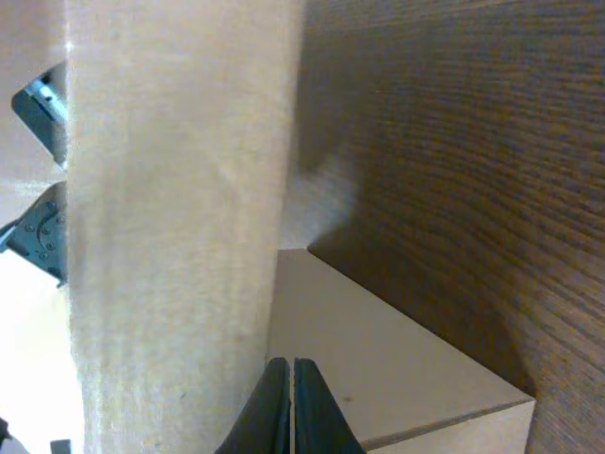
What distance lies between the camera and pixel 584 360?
127mm

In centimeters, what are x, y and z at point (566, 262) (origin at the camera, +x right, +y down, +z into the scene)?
(8.4, 1.1, 13.1)

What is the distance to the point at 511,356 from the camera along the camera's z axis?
0.150 meters

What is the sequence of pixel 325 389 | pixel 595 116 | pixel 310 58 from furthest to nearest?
pixel 310 58
pixel 595 116
pixel 325 389

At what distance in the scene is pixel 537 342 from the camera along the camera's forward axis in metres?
0.141

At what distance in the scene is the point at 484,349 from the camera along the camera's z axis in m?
0.161

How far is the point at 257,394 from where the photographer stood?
2.87 inches

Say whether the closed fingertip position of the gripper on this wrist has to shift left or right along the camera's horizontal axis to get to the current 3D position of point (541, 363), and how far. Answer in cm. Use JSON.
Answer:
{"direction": "right", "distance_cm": 8.3}

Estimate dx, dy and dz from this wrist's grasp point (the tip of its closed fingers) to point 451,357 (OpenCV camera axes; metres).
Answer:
(0.063, 0.019, 0.072)

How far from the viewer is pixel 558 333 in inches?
5.27

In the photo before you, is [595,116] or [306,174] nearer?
[595,116]

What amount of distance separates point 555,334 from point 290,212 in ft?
0.734

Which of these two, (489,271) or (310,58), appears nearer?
(489,271)

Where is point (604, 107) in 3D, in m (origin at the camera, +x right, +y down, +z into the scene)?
(0.088, -0.035, 0.120)

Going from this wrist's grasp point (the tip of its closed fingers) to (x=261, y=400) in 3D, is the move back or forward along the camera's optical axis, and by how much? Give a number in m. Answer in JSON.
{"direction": "back", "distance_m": 0.024}

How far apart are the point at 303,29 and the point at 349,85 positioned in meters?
0.088

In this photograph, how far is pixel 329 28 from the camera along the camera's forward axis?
0.267m

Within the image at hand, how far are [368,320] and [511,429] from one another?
0.240 feet

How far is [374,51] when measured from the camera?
0.222 m

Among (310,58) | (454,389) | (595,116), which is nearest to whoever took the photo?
(595,116)

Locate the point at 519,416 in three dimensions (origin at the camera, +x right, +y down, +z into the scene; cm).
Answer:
(7.4, 6.5, 14.0)

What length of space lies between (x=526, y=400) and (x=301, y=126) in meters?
0.228

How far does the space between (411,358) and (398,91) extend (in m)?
0.127

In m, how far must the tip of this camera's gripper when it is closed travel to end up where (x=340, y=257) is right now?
0.169

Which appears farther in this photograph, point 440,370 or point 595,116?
point 440,370

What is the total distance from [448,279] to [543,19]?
10.2 cm

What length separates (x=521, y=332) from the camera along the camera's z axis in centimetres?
14.6
